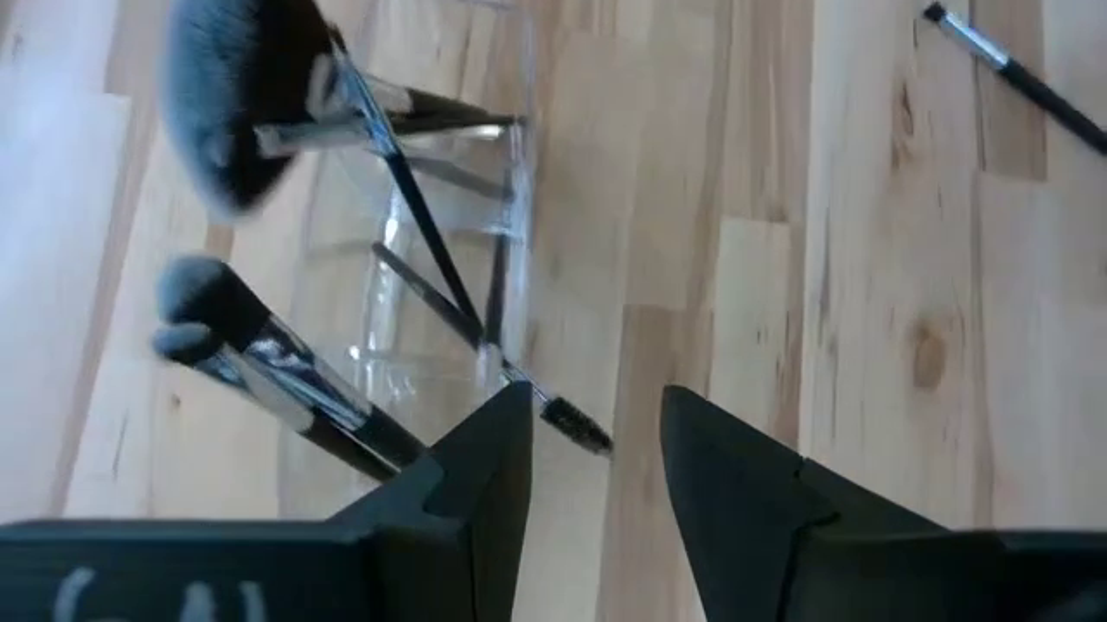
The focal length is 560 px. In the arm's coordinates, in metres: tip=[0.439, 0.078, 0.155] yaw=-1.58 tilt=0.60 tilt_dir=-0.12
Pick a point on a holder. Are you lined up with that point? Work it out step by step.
Holder: at (519, 204)
Going straight down, the gripper lands at: (559, 438)
Gap right in the picture ~ -0.018 m
Gap up in the picture ~ 0.107 m
Picture right, in the arm's axes = (cos(yaw), sin(yaw)) = (cos(-1.58), sin(-1.58)) = (-0.009, -1.000)
Picture up, in the arm's axes = (-sin(yaw), cos(yaw)) = (1.000, -0.009)
Move = gap right * picture right + gap up * picture up = -0.018 * (-0.009, -1.000) + 0.107 * (1.000, -0.009) = (0.107, 0.017) m
New position = tip + move = (0.439, 0.078) + (0.107, 0.017) = (0.546, 0.095) m
Distance to move = sqrt(0.107**2 + 0.017**2) = 0.108 m
Lined up (within 0.02 m)? 0.108 >= 0.02, so no
